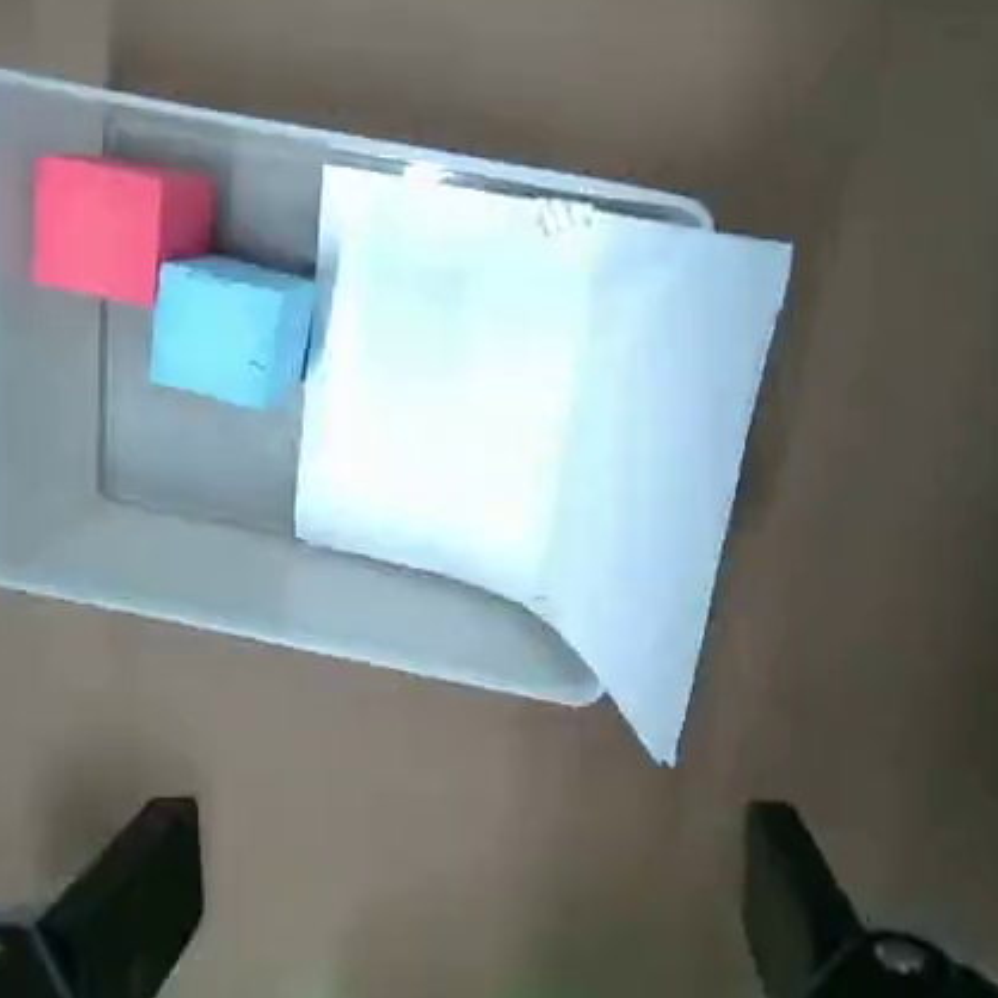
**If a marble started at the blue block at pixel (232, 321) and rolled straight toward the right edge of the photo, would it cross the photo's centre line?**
yes

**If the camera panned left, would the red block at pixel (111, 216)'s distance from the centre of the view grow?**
no

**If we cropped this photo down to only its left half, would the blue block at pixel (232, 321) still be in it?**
yes

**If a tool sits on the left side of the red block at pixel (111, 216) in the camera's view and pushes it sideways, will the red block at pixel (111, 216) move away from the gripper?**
no

